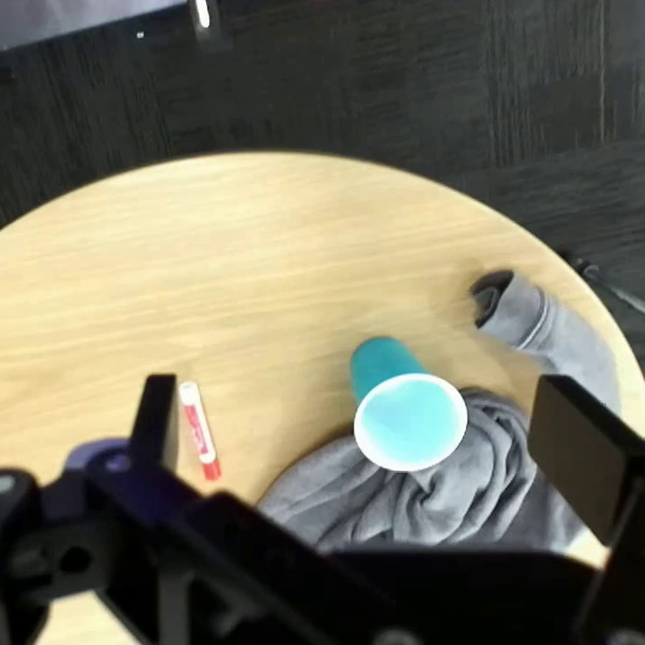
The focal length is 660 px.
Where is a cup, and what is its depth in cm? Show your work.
Position in the image: (413, 408)
Endpoints: (350, 371), (448, 454)
Size in pixels = √((448 - 350)² + (454 - 371)²) = 128 px
Actual size ≈ 11.6 cm
Distance = focal length · actual size / size in pixels = 660 · 11.6 / 128 = 59.8 cm
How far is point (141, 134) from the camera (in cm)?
126.6
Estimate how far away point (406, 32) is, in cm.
119.8
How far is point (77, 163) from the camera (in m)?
1.285
